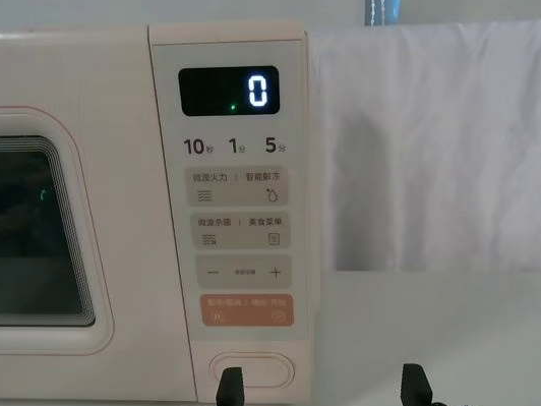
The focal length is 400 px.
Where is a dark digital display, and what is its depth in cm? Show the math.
Location: (246, 90)
Endpoints: (180, 91), (279, 91)
Size in pixels = 279 − 180 = 99 px
Physical size ≈ 5.2 cm
Depth = focal length × physical size ÷ size in pixels = 400 × 5.2 ÷ 99 = 21.0 cm
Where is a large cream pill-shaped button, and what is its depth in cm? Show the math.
Location: (266, 369)
Endpoints: (209, 369), (293, 369)
Size in pixels = 293 − 209 = 84 px
Physical size ≈ 5.7 cm
Depth = focal length × physical size ÷ size in pixels = 400 × 5.7 ÷ 84 = 27.1 cm
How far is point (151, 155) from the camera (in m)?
0.224
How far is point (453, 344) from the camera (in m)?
0.369
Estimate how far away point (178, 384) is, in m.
0.279
